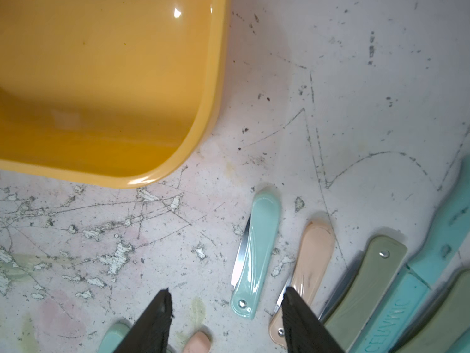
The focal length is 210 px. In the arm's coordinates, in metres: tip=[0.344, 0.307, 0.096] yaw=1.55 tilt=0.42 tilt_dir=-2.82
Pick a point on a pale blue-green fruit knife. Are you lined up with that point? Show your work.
Pale blue-green fruit knife: pixel (255, 250)
Spot straight below the gripper: (239, 241)
Gap right in the picture ~ 0.012 m
Gap up in the picture ~ -0.005 m
Picture right, in the arm's axes = (cos(yaw), sin(yaw)) = (cos(1.55), sin(1.55)) = (0.021, 1.000)
Picture up, in the arm's axes = (-sin(yaw), cos(yaw)) = (-1.000, 0.021)
Move = gap right * picture right + gap up * picture up = 0.012 * (0.021, 1.000) + (-0.005) * (-1.000, 0.021) = (0.005, 0.012) m
Target = tip + move = (0.344, 0.307) + (0.005, 0.012) = (0.349, 0.319) m
Length of the move = sqrt(0.005**2 + 0.012**2) = 0.013 m
Lined up (within 0.02 m)? 0.013 < 0.02, so yes
